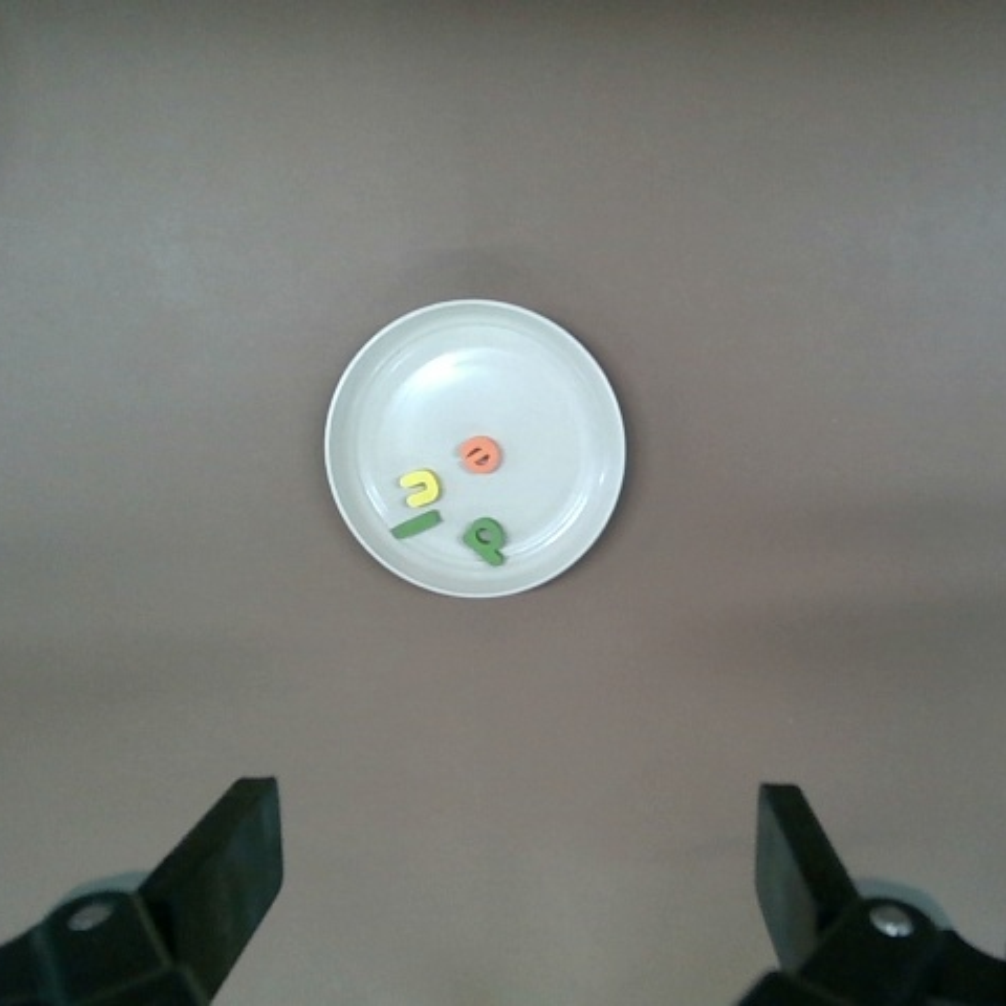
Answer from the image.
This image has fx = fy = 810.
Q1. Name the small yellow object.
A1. It is a small letter piece shaped like a U or an N.

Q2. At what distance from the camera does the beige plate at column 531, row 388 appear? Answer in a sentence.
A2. The beige plate at column 531, row 388 has a depth from the camera of 0.548 metres.

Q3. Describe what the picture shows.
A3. A pale round plate holding four small colored letter-shaped pieces sits on a plain brownish surface, with two dark gripper fingers visible at the bottom corners.

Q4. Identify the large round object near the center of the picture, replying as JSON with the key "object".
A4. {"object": "plate"}

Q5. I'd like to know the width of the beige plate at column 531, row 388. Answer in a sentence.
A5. The beige plate at column 531, row 388 has a width of 0.200 metres.

